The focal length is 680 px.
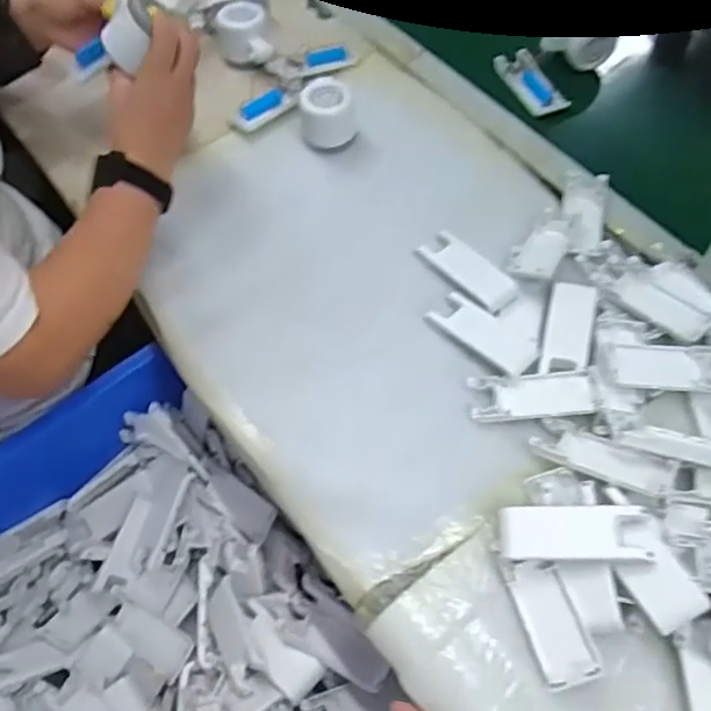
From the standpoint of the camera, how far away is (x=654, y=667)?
1.549 feet

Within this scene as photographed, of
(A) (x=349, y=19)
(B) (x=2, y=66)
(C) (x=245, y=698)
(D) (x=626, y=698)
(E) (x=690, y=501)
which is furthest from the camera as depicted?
(A) (x=349, y=19)

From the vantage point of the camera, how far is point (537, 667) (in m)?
0.47

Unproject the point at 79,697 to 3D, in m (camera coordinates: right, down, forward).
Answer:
(-0.237, 0.294, 0.585)

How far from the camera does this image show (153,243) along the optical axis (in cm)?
63.0

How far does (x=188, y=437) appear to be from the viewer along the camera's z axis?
28.26 inches

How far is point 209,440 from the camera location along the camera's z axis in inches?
27.71

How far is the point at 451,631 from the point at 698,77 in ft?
3.21

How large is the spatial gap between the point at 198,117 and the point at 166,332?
295mm

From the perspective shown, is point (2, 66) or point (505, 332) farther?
point (2, 66)

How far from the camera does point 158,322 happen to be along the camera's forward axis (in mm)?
619

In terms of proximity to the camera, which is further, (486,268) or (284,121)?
(284,121)

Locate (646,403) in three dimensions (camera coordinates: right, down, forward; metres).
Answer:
(0.244, 0.040, 0.571)

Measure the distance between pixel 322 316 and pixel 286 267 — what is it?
5.9 centimetres

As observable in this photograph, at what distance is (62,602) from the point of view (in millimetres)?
656

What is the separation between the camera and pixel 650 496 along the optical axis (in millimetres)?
503

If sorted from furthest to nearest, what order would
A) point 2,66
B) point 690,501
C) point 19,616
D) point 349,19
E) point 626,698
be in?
point 349,19 > point 2,66 > point 19,616 > point 690,501 > point 626,698

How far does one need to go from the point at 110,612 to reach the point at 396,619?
1.012ft

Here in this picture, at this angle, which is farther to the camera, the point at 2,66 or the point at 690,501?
the point at 2,66

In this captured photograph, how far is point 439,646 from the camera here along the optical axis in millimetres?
487

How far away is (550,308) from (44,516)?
1.752 ft

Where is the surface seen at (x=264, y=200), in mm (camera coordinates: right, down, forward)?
(-91, -155, 679)

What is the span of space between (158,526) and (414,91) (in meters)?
0.55
